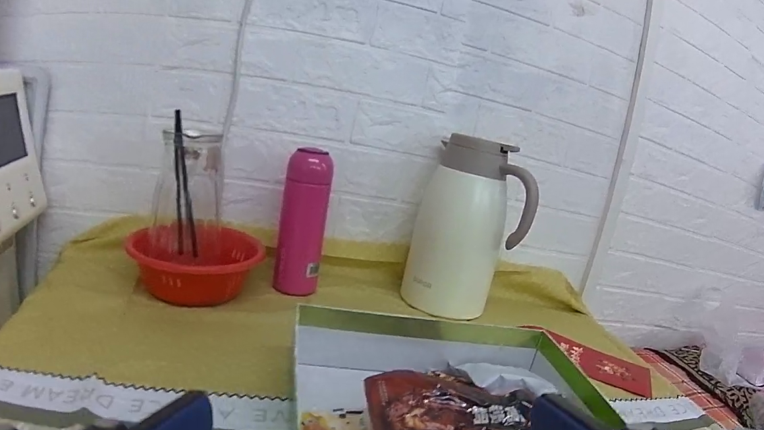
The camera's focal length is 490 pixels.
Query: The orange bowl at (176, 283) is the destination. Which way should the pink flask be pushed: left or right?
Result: left
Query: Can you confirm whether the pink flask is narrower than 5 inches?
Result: yes
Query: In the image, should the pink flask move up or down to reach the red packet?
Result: down
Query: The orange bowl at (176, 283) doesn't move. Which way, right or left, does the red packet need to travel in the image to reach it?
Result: left
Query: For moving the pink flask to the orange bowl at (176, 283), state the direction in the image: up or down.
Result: down
